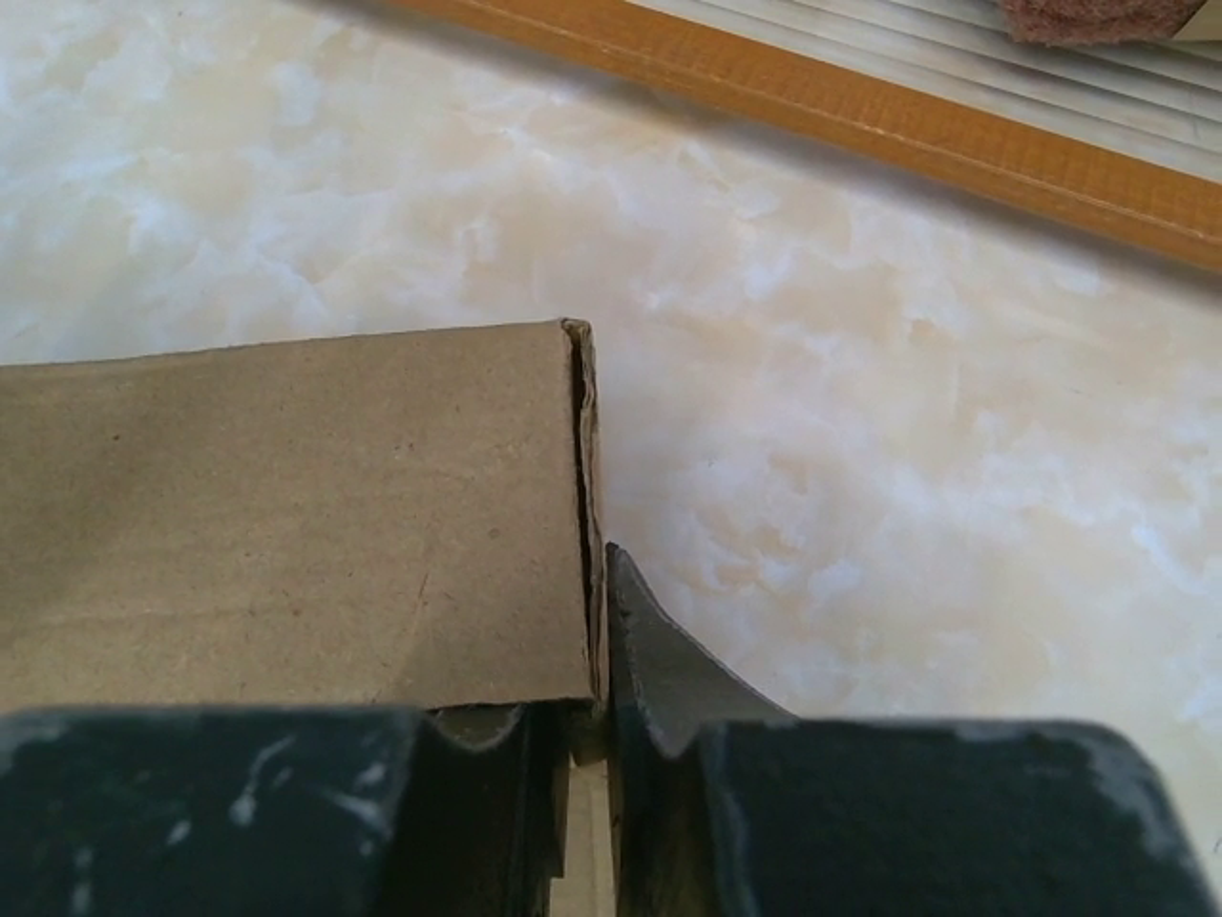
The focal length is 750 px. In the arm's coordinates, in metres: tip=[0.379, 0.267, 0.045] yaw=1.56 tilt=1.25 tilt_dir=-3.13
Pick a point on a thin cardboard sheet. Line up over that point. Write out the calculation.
Thin cardboard sheet: at (350, 520)
Going straight down, the gripper lands at: (592, 566)
Gap right in the picture ≈ -0.023 m
Gap up in the picture ≈ -0.011 m (as if seen from straight overhead; perspective puts the point's pixel above the landing spot)
Picture right, in the arm's axes = (cos(yaw), sin(yaw)) = (cos(1.56), sin(1.56)) = (0.011, 1.000)
Picture up, in the arm's axes = (-sin(yaw), cos(yaw)) = (-1.000, 0.011)
Move = gap right * picture right + gap up * picture up = -0.023 * (0.011, 1.000) + (-0.011) * (-1.000, 0.011) = (0.011, -0.023) m
New position = tip + move = (0.379, 0.267) + (0.011, -0.023) = (0.390, 0.244) m
Distance to move = sqrt(0.011^2 + (-0.023)^2) = 0.025 m
Lined up already (within 0.02 m)? 0.025 >= 0.02, so no
